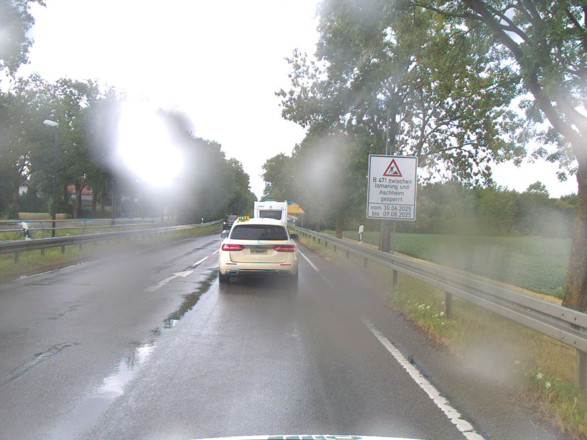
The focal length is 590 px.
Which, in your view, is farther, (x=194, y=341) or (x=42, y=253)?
(x=42, y=253)

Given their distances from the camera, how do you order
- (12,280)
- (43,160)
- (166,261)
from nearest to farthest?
(12,280) < (166,261) < (43,160)

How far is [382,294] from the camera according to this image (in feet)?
38.1

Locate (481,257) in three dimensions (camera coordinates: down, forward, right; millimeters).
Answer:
(2772, 45984, 14537)

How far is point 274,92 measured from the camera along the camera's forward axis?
103 ft

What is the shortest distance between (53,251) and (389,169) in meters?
13.6

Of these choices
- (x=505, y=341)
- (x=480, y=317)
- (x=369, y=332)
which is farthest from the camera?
(x=480, y=317)

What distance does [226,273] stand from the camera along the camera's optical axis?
41.9 ft

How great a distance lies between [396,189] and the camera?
79.5ft

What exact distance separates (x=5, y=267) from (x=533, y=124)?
14466 mm

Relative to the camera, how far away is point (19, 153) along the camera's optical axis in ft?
191

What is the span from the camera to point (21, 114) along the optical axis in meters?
51.8

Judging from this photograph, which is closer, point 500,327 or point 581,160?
point 500,327

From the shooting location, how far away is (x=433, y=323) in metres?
8.10

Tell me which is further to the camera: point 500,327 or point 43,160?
point 43,160

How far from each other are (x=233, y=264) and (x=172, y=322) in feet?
13.1

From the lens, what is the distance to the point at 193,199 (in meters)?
77.5

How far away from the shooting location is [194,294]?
12.1m

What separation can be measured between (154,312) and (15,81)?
48.2 metres

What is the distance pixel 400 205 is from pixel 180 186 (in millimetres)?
55222

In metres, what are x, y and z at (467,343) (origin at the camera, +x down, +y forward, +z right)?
(1.40, 7.10, 2.08)

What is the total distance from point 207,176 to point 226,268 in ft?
215

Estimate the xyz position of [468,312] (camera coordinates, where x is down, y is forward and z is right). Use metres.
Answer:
(1.52, 10.29, 3.02)
